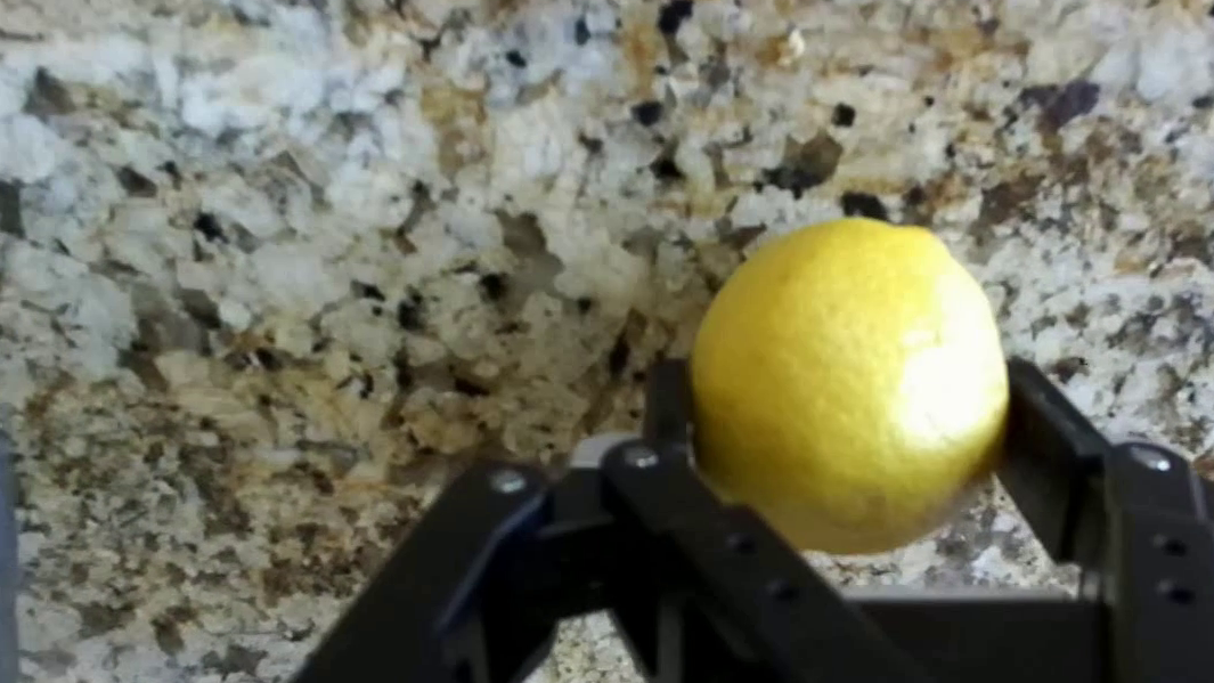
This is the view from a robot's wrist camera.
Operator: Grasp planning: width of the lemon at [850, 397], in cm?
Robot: 5.4 centimetres
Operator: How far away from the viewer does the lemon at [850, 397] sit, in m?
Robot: 0.134 metres
